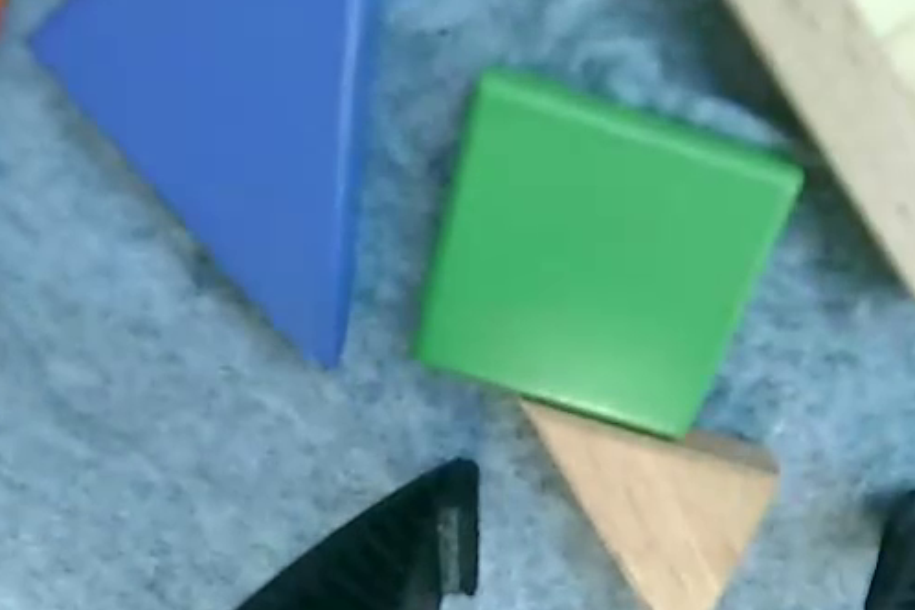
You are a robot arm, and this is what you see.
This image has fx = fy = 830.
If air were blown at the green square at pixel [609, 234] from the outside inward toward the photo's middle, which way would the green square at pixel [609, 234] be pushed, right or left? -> left
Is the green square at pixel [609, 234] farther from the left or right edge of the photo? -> left
